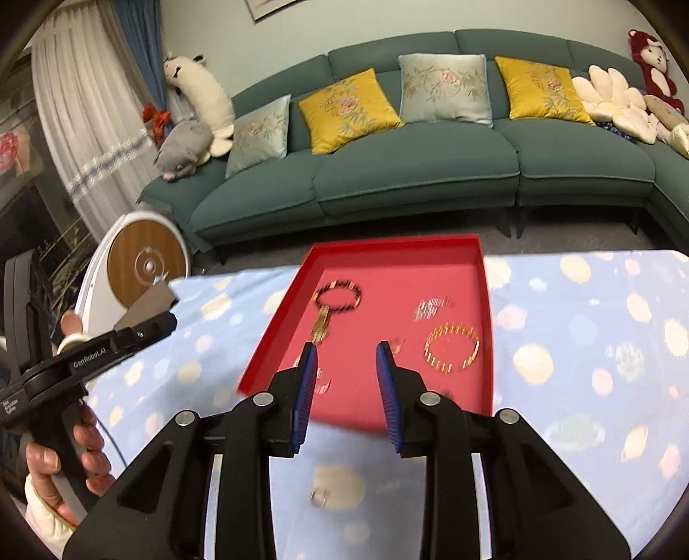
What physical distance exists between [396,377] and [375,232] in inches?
44.00

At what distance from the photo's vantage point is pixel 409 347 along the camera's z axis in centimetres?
28.0

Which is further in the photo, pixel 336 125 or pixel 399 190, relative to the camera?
pixel 336 125

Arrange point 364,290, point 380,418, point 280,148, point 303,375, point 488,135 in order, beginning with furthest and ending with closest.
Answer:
point 280,148
point 488,135
point 364,290
point 380,418
point 303,375

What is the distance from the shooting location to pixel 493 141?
0.688m

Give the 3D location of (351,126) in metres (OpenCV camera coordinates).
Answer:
(0.028, -0.664, 1.012)

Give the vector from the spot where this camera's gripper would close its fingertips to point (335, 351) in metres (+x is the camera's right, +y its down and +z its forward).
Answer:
(-0.012, 0.049, 0.177)

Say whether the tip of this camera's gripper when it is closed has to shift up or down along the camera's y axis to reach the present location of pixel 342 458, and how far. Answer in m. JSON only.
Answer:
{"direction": "down", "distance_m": 0.130}

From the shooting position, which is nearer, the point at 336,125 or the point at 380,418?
the point at 380,418

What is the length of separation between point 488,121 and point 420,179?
1.721 ft

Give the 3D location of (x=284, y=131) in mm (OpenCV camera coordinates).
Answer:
(-301, -744, 1163)

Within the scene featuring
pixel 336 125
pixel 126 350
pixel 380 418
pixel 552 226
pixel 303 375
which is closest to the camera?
pixel 303 375

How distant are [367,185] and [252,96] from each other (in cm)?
117.5

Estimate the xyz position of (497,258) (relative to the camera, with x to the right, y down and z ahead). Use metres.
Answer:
(0.213, -0.030, 0.328)

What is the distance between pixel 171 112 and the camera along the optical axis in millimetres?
1348

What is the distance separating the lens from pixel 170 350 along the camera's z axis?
397 mm

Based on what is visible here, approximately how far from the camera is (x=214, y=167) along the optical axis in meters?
1.282

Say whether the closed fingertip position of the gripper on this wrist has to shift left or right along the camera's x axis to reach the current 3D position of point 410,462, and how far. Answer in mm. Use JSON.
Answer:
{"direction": "right", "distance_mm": 56}

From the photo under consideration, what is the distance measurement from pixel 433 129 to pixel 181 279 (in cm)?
99.9

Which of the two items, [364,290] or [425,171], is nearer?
[364,290]

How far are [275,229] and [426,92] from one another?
888 mm

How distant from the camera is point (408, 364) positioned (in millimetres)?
265

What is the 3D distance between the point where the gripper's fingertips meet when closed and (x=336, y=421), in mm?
153

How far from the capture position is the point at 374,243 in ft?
1.183

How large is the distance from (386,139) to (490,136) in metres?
0.391

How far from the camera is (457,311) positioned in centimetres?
29.1

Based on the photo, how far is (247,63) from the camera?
4.001 ft
